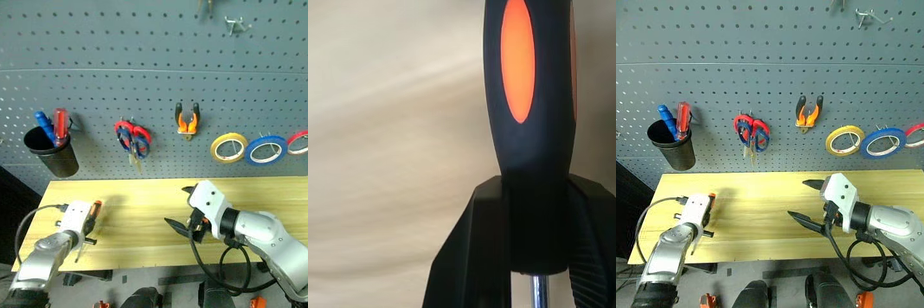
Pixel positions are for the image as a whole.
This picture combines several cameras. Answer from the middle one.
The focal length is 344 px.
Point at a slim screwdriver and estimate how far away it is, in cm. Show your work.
Position in the image: (529, 92)
Edge pixels: (496, 153), (571, 151)
Apparent span = sqrt((571 - 496)^2 + (153 - 151)^2) = 75 px
Real span ≈ 1.9 cm
Distance from the camera = focal length * real span / apparent span = 344 * 1.9 / 75 = 8.7 cm
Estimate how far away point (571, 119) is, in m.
0.085
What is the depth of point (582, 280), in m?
0.074
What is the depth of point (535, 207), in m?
0.086
